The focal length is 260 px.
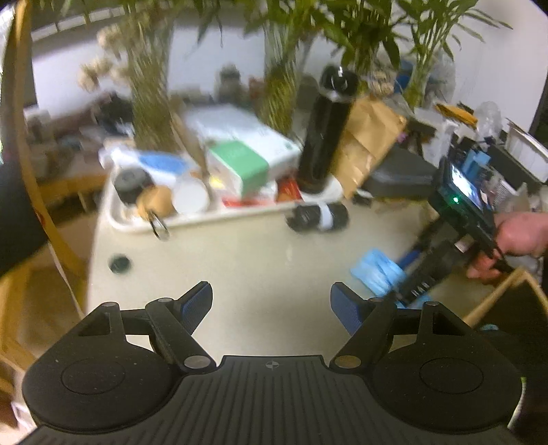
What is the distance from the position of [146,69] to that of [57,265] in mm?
519

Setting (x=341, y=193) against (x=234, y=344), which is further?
(x=341, y=193)

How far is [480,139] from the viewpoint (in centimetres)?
61.1

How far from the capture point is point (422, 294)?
0.237m

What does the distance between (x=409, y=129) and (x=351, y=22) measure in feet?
1.045

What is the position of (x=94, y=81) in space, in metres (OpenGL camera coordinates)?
(-0.161, 0.133, -0.159)

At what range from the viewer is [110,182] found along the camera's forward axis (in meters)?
0.403

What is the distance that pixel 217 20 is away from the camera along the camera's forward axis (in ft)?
2.218

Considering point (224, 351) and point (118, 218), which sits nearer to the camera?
point (224, 351)

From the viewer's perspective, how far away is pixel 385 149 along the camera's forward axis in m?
0.420

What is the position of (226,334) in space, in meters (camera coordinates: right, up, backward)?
(-0.051, -0.121, -0.266)

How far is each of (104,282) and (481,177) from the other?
2.764 ft

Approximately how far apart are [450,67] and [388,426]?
1585mm

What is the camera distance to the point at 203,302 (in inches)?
4.90

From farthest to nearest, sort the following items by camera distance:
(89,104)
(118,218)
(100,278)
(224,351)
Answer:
(89,104)
(118,218)
(100,278)
(224,351)

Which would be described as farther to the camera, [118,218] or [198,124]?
[198,124]

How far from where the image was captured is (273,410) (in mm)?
44

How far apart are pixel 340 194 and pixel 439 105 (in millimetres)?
600

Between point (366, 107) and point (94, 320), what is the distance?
0.540 metres

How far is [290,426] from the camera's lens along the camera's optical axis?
39 mm

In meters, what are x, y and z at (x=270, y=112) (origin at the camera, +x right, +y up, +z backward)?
(-0.001, 0.233, -0.473)

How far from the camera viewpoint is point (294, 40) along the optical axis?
0.365 meters

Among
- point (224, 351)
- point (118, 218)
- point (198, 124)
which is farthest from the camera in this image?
point (198, 124)
